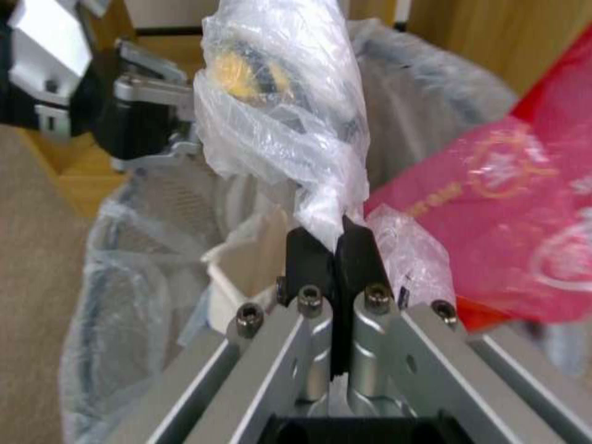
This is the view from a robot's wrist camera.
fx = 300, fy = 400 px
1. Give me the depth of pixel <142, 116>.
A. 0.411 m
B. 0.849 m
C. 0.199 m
C.
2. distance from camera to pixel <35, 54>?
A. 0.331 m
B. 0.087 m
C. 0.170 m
C.
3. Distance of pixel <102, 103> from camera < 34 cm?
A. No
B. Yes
B.
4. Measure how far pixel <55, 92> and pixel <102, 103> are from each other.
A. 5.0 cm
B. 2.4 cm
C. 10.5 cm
B.
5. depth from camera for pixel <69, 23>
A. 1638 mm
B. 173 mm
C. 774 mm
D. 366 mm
B.
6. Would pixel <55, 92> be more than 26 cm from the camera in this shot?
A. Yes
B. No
B.
